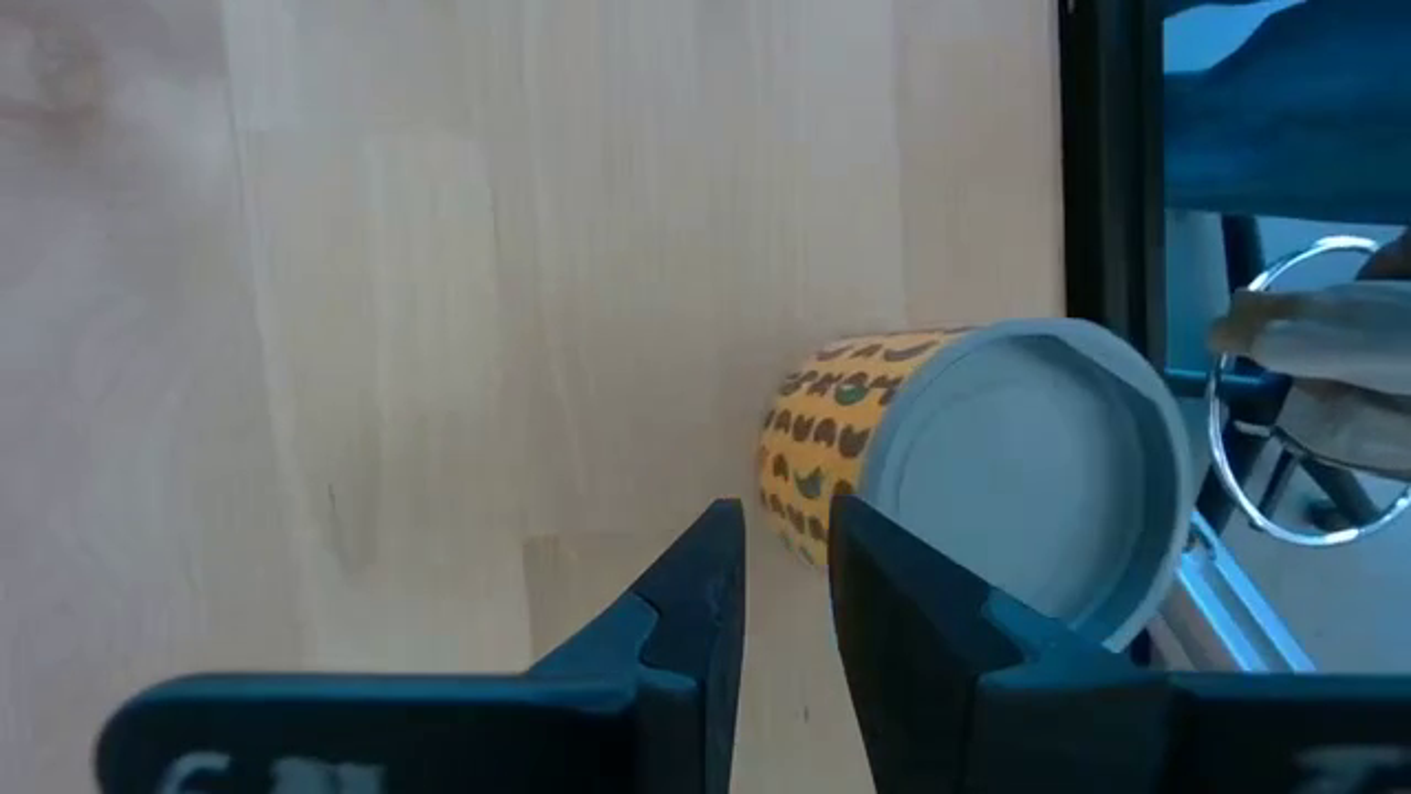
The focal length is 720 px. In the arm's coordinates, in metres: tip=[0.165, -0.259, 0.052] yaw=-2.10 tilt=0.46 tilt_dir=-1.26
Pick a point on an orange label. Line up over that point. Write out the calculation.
Orange label: at (832, 424)
Where the gripper would land: (674, 483)
Error right in the picture ≈ 0.018 m
Error up in the picture ≈ 0.014 m
Picture right, in the arm's axes = (cos(yaw), sin(yaw)) = (cos(-2.10), sin(-2.10)) = (-0.505, -0.863)
Picture up, in the arm's axes = (-sin(yaw), cos(yaw)) = (0.863, -0.505)
Move = error right * picture right + error up * picture up = 0.018 * (-0.505, -0.863) + 0.014 * (0.863, -0.505) = (0.003, -0.023) m
Goal = tip + move = (0.165, -0.259) + (0.003, -0.023) = (0.168, -0.282) m
Length of the move = sqrt(0.003^2 + (-0.023)^2) = 0.023 m
Lined up before the move (within 0.02 m)? 0.023 >= 0.02, so no
